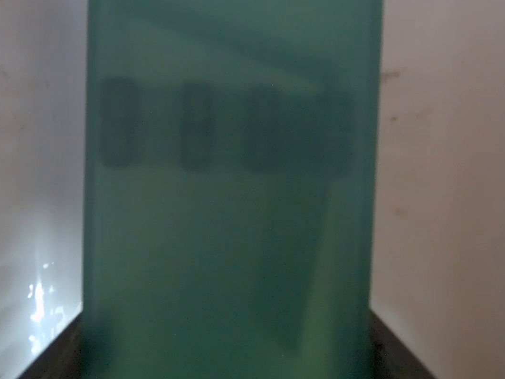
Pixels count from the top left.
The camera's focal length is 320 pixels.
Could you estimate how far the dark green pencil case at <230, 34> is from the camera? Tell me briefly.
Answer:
Depth: 7.1 centimetres.
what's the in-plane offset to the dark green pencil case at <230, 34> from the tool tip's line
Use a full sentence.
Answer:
Move 0.2 centimetres right and 7.6 centimetres up to align with the dark green pencil case at <230, 34>.
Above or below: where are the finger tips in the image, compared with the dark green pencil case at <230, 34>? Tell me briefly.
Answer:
The finger tips appear below the dark green pencil case at <230, 34> in the image.
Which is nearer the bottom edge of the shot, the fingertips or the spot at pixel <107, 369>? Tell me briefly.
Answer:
The spot at pixel <107, 369> is nearer the bottom of the shot than the fingertips.
